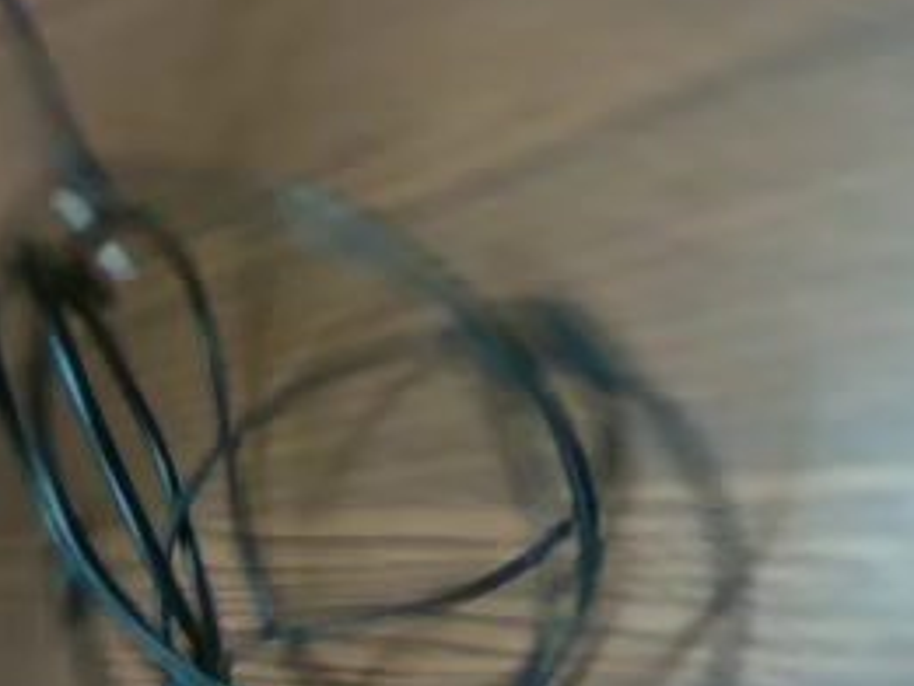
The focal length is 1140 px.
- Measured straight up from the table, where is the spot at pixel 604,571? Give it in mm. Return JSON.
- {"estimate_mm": 0}
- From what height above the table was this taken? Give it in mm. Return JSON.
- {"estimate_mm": 291}
